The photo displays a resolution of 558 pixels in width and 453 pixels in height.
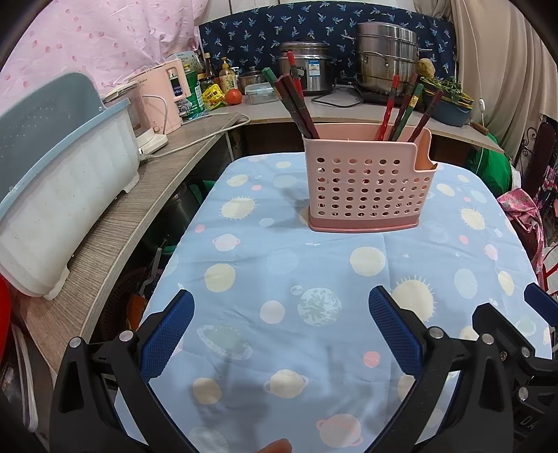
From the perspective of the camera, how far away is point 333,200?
28.2 cm

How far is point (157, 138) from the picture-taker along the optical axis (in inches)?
19.59

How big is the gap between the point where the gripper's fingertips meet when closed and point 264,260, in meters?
0.166

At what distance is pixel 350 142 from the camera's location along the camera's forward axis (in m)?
0.213

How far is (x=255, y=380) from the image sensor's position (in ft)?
0.604

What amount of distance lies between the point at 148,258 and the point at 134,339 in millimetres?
589

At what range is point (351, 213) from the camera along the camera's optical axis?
0.959 ft

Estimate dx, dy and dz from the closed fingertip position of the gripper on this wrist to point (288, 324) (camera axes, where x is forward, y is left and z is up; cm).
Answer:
(9.7, -1.0, -7.8)

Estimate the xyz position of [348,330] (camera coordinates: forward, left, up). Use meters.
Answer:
(0.212, -0.077, -0.117)

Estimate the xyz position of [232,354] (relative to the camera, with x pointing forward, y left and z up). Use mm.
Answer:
(207, 53, -145)

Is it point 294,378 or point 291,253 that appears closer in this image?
point 294,378

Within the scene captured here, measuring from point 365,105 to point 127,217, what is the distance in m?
0.851

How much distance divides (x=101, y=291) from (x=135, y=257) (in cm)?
42.1

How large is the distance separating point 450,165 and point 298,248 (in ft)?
1.585

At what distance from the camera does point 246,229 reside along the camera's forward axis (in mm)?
342

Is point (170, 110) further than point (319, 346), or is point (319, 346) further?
point (170, 110)

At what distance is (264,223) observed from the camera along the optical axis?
0.348 meters

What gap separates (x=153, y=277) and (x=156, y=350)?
0.553 meters

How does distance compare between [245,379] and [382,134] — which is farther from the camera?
[382,134]

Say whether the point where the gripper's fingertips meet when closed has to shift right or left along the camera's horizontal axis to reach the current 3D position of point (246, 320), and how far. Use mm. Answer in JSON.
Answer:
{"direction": "left", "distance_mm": 40}

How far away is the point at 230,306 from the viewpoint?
9.87 inches

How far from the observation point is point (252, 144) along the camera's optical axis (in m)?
0.819

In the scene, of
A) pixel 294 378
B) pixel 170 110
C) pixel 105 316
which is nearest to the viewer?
pixel 294 378

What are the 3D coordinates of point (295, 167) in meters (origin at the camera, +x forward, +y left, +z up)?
(0.460, -0.035, 0.129)

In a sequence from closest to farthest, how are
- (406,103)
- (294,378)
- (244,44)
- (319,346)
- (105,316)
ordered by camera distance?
1. (294,378)
2. (319,346)
3. (406,103)
4. (105,316)
5. (244,44)

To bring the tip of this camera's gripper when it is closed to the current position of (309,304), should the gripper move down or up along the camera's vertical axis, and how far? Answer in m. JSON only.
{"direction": "down", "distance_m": 0.058}

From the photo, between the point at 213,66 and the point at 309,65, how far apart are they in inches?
20.32
